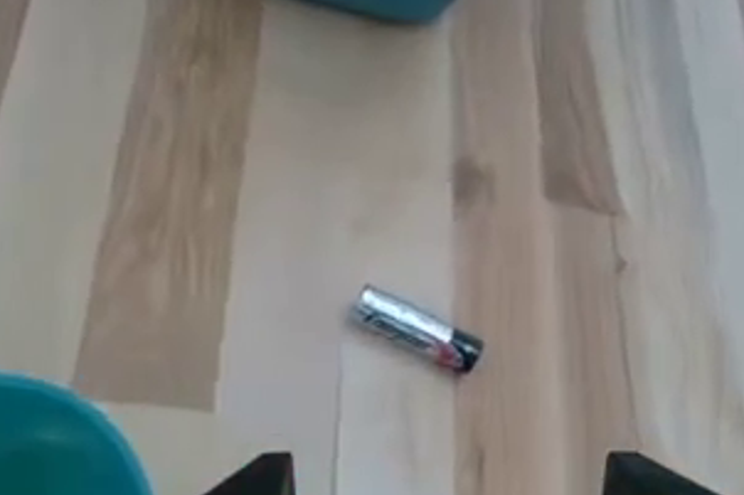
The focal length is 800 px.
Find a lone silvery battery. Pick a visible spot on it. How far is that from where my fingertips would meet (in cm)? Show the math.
Where the fingertips would meet: pixel (450, 488), depth ≈ 10.9 cm
Lone silvery battery: pixel (422, 333), depth ≈ 29.3 cm
Forward = object depth − fingertip depth = 29.3 − 10.9 = 18.4 cm
Right of the fingertips ≈ 0.8 cm
Down from the fingertips ≈ -2.6 cm
Straight-line distance = √(forward² + right² + down²) = √(18.4² + 0.8² + (-2.6)²) = 18.6 cm
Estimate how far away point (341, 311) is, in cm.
30.0
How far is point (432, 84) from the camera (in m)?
0.36
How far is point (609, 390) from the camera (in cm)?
32.0
